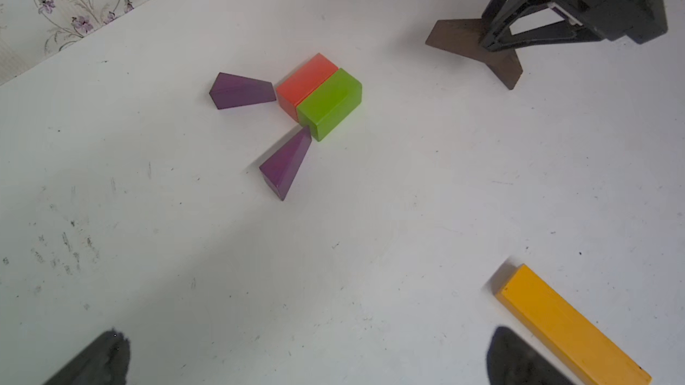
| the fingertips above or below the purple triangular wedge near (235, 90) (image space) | Below. |
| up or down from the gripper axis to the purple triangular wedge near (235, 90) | Down. |
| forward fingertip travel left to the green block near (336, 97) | 260 millimeters. |
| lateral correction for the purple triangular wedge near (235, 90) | Left. |
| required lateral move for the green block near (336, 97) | Right. |
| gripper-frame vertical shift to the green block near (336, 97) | Down 32 millimeters. |
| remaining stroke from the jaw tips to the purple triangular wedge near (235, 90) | 282 millimeters. |
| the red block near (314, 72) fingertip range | 286 millimeters. |
